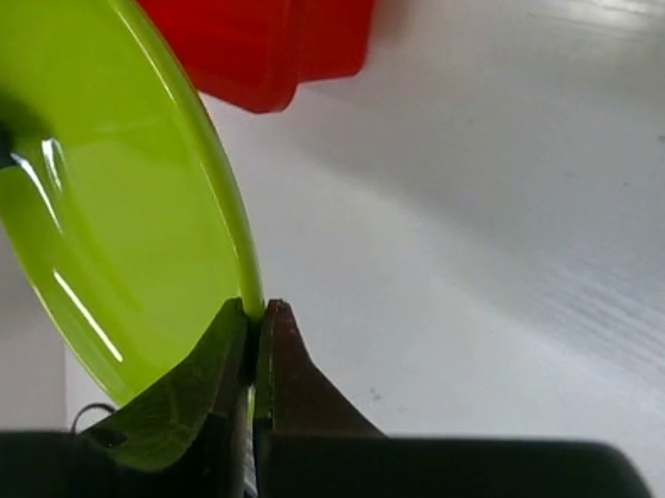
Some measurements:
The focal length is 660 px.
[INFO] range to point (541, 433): 33cm
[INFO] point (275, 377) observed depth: 10cm
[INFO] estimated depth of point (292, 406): 9cm
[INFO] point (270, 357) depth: 10cm
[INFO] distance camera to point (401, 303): 38cm
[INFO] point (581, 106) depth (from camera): 29cm
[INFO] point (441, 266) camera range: 36cm
